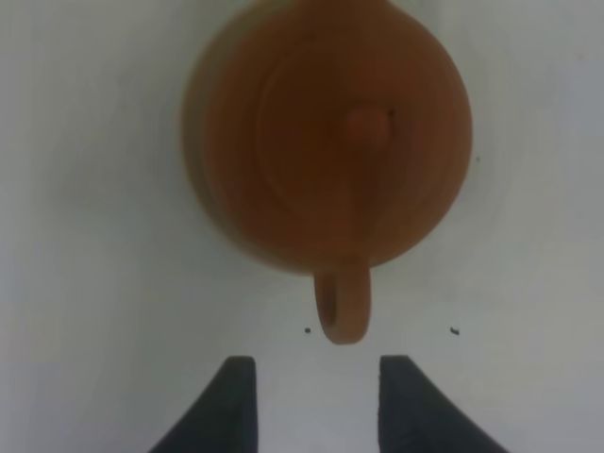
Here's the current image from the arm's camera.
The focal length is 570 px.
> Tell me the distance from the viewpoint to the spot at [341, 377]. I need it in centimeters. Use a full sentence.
The spot at [341, 377] has a depth from the camera of 24 cm.
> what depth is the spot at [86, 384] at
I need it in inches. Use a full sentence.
The spot at [86, 384] lies at roughly 9 in from the camera.
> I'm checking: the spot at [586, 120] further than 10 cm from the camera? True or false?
True.
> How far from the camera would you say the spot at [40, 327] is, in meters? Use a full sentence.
Relative to the camera, the spot at [40, 327] sits at a depth of 0.22 m.
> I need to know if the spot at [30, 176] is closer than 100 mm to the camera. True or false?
False.
